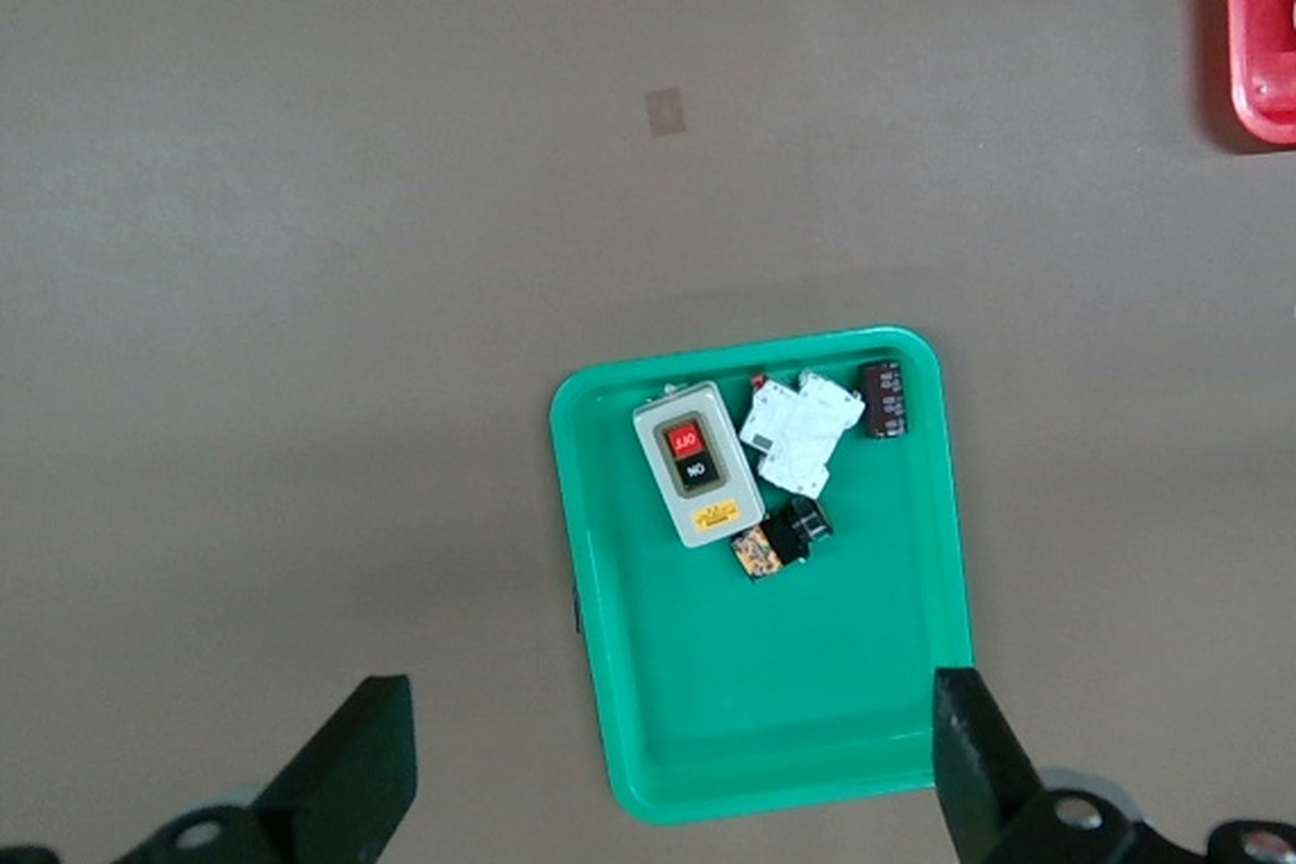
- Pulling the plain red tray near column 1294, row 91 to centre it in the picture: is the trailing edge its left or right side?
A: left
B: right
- B: right
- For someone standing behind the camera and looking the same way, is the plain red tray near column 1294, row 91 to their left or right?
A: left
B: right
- B: right
